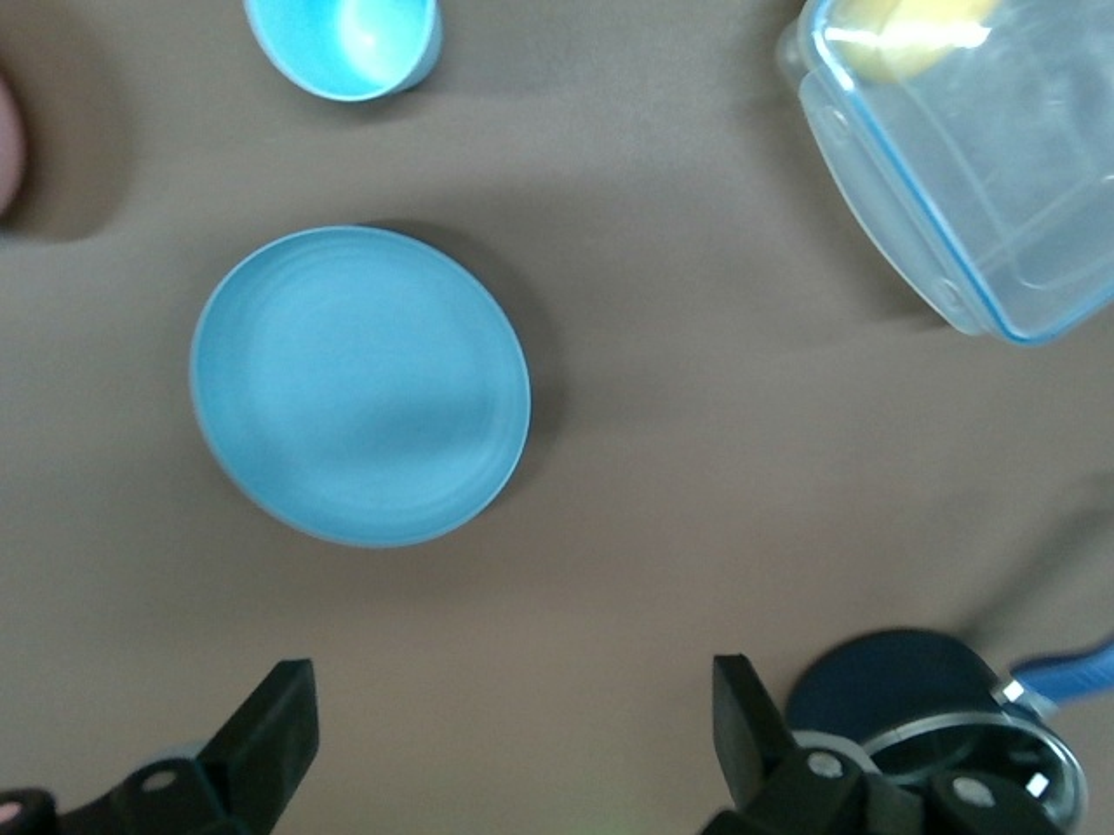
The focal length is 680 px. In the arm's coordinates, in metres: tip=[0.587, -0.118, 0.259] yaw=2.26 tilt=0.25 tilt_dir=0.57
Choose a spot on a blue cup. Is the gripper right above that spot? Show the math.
Blue cup: at (345, 51)
Spot straight below the gripper: (551, 363)
Gap right in the picture: about -0.102 m
Gap up in the picture: about 0.168 m
Picture right, in the arm's axes = (cos(yaw), sin(yaw)) = (cos(2.26), sin(2.26)) = (-0.636, 0.772)
Picture up, in the arm's axes = (-sin(yaw), cos(yaw)) = (-0.772, -0.636)
Move = gap right * picture right + gap up * picture up = -0.102 * (-0.636, 0.772) + 0.168 * (-0.772, -0.636) = (-0.065, -0.186) m
Target = tip + move = (0.587, -0.118) + (-0.065, -0.186) = (0.522, -0.304) m
Length of the move = sqrt((-0.065)^2 + (-0.186)^2) = 0.197 m
Lined up (within 0.02 m)? 0.197 >= 0.02, so no
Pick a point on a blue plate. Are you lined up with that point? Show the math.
Blue plate: at (361, 381)
Spot straight below the gripper: (551, 363)
Gap right in the picture: about -0.116 m
Gap up in the picture: about -0.011 m
Picture right, in the arm's axes = (cos(yaw), sin(yaw)) = (cos(2.26), sin(2.26)) = (-0.636, 0.772)
Picture up, in the arm's axes = (-sin(yaw), cos(yaw)) = (-0.772, -0.636)
Move = gap right * picture right + gap up * picture up = -0.116 * (-0.636, 0.772) + (-0.011) * (-0.772, -0.636) = (0.082, -0.083) m
Target = tip + move = (0.587, -0.118) + (0.082, -0.083) = (0.669, -0.201) m
Length of the move = sqrt(0.082^2 + (-0.083)^2) = 0.117 m
Lined up (within 0.02 m)? 0.117 >= 0.02, so no
